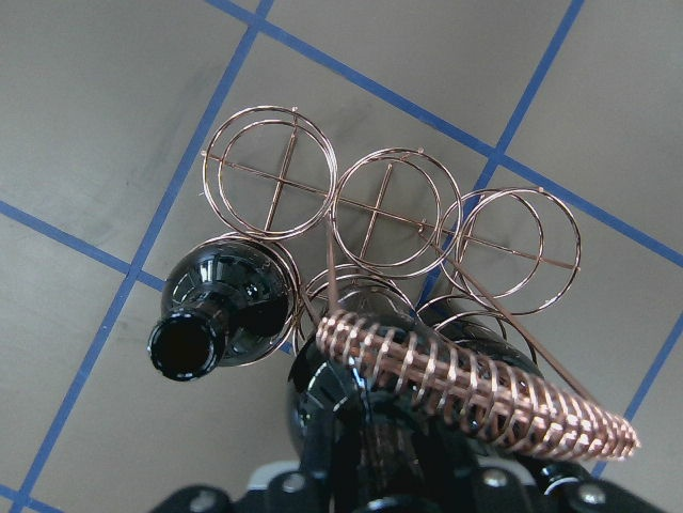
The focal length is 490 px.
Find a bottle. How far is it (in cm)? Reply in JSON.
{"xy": [226, 298], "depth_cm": 23.9}
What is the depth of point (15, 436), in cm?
44.6
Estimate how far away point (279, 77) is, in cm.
41.9
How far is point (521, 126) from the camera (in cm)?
43.5
